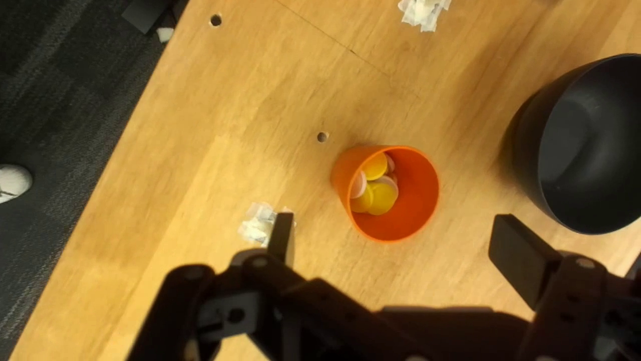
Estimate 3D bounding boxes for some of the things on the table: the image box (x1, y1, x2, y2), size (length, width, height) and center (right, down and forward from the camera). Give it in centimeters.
- orange cup: [331, 145, 439, 242], [7.7, 7.4, 7.9], [4.7, 0.4, 32.6] cm

